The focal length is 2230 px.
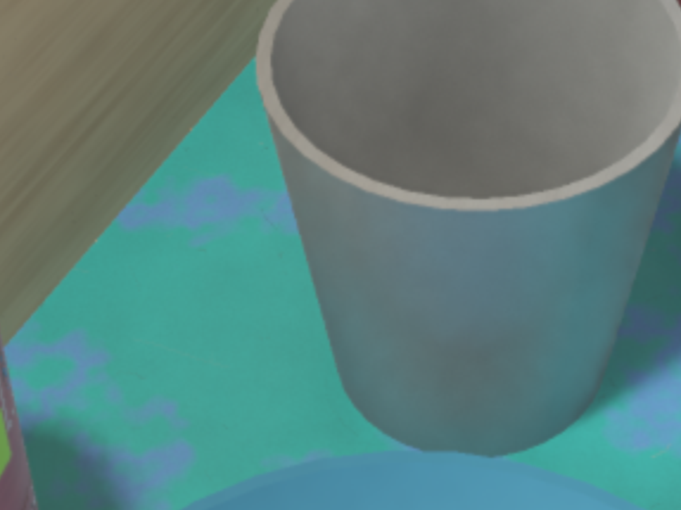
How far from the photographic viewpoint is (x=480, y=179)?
522 millimetres

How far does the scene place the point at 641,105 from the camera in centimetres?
47.6

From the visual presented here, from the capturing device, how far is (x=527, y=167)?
516mm

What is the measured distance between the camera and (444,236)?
0.429 meters

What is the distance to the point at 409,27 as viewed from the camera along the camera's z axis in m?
0.494

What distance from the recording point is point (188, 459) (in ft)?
1.640
